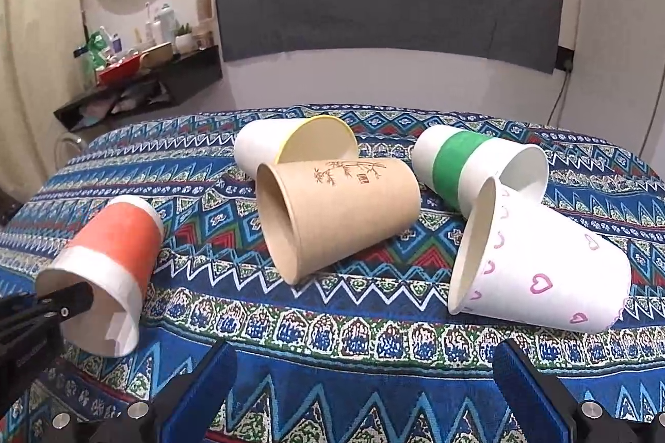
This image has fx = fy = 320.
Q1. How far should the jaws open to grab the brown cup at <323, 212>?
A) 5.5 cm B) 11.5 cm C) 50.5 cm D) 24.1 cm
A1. A

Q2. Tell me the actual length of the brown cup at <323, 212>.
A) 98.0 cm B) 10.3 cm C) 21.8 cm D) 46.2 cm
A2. B

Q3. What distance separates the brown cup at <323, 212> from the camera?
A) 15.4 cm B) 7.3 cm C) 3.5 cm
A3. A

